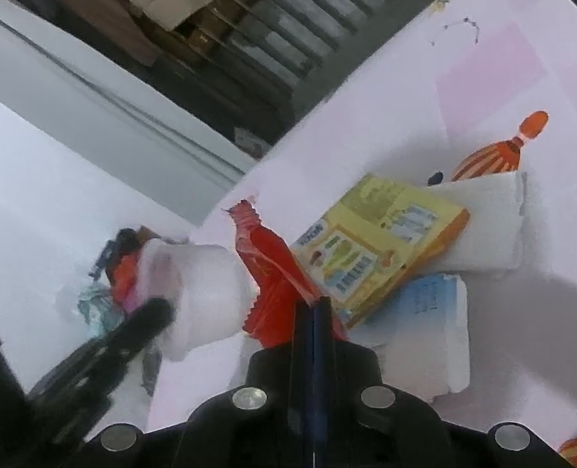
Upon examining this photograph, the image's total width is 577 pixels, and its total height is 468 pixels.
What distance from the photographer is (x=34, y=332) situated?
1433 mm

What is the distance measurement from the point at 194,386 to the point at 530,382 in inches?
15.62

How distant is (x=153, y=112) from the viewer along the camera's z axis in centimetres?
147.8

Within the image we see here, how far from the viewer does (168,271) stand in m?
0.270

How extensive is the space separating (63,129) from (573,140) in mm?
1483

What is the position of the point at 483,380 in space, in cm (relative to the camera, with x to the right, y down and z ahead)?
(9.9, 7.7, 19.5)

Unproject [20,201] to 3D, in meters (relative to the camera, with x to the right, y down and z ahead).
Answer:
(-1.038, -0.109, 1.413)

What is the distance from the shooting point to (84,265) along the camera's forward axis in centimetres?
159.3

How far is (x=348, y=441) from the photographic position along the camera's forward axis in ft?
0.242

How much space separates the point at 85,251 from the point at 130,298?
0.360 metres

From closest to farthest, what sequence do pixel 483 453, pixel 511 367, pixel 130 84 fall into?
pixel 483 453 → pixel 511 367 → pixel 130 84

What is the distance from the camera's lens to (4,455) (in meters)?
0.188

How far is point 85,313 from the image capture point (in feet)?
4.700

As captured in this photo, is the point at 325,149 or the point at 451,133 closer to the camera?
the point at 451,133

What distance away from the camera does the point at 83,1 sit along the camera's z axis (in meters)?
1.696

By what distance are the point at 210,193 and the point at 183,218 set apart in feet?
0.542

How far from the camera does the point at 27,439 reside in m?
0.194

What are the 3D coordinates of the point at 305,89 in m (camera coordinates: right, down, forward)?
(0.097, -0.886, 2.515)

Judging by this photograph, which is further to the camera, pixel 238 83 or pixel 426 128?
pixel 238 83

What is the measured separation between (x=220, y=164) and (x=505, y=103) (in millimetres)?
1476

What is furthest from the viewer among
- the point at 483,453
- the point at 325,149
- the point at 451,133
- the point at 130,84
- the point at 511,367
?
the point at 130,84

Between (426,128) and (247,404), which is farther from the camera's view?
(426,128)

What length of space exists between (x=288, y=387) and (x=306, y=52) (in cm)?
268.4
